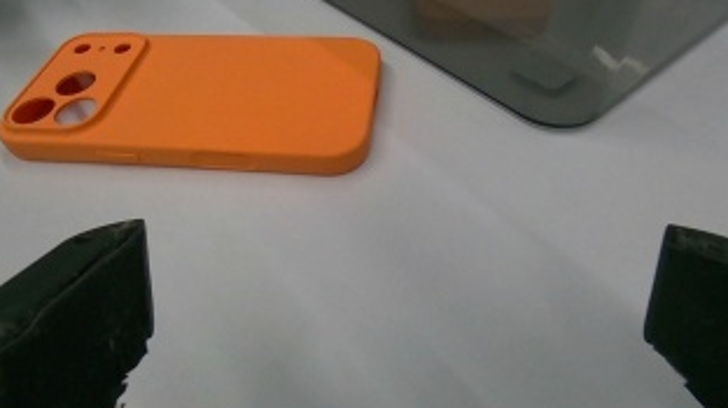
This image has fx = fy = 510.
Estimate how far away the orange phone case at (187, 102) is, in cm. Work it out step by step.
Real size ~ 14.9 cm
Edges: (18, 98), (375, 107)
Size in the image = sqrt((375 - 18)**2 + (107 - 98)**2) = 357 px
Distance = focal length * real size / size in the image = 510 * 14.9 / 357 = 21.3 cm
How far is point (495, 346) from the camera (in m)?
0.142
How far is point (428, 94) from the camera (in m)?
0.215
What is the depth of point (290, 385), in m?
0.139
